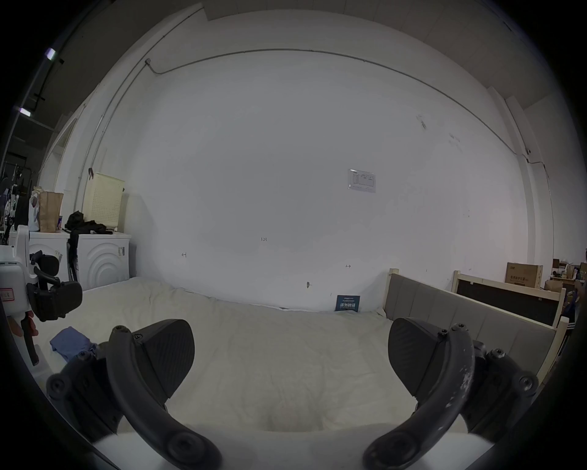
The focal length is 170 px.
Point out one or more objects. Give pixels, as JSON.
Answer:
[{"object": "grey padded headboard", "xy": [444, 317]}]

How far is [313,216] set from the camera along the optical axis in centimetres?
119.3

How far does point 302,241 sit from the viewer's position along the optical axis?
1187 mm

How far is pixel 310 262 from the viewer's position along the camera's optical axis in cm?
118.2

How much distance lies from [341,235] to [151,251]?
1.597 m

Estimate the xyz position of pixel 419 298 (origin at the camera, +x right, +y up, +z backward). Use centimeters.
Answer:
(65.8, -32.9, -72.0)

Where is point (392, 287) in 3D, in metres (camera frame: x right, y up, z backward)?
(0.674, -0.355, -1.035)

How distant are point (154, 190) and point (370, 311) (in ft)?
6.815

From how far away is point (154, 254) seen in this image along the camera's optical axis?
1192 millimetres

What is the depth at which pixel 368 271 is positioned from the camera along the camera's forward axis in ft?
3.862

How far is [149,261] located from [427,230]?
243.1 cm

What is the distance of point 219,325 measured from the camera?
2.458 feet

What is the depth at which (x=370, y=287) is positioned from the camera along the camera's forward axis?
1.172 m

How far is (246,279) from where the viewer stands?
3.857ft

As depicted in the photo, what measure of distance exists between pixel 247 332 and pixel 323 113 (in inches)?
63.93
